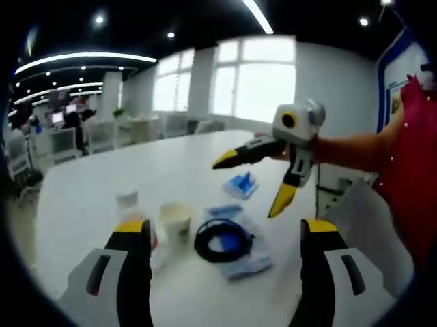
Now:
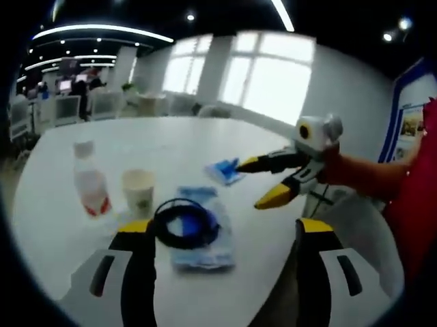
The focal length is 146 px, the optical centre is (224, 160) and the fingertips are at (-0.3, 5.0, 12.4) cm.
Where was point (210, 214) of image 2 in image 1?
[242, 227]
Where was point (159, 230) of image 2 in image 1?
[201, 250]
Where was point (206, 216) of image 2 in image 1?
[241, 230]
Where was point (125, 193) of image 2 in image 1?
[165, 227]
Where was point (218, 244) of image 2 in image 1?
[256, 251]
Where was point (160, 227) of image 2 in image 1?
[202, 247]
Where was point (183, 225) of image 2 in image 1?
[222, 242]
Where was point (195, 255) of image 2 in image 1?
[241, 264]
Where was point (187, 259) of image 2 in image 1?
[236, 269]
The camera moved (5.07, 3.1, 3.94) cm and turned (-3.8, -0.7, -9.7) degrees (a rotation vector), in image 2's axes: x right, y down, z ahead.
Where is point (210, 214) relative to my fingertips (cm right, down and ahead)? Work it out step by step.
In image 1: (242, 227)
Lens distortion: small
Corrected for the turn = (242, 227) rotated by (3.8, 0.7, 9.7) degrees = (233, 218)
Disparity in x = 233 - 210 = 23 px
Pixels from centre = 233 - 224 = 9 px
Depth = (focal length * move right - pixels from centre * move ahead) / disparity = (146 * 5.07 - 9 * 3.94) / 23 = (740.22 - 35.46) / 23 = 704.76 / 23 = 30.6 cm
Right of the camera ≈ -3.0 cm
Down from the camera ≈ 11.9 cm
From the fingertips = (right, down, depth) - fingertips = (-3.0, 11.9, 30.6) - (-0.3, 5.0, 12.4) = (-2.7, 6.9, 18.2) cm
Between the fingers? no
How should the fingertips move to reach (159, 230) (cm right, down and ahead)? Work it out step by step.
In image 1: (201, 250)
Lens distortion: too large to triangulate
Depth ≈ 22.0 cm
Right of the camera ≈ -11.6 cm
Down from the camera ≈ 12.6 cm
From the fingertips = (right, down, depth) - fingertips = (-11.6, 12.6, 22.0) - (-0.3, 5.0, 12.4) = (-11.3, 7.6, 9.6) cm
Between the fingers? no
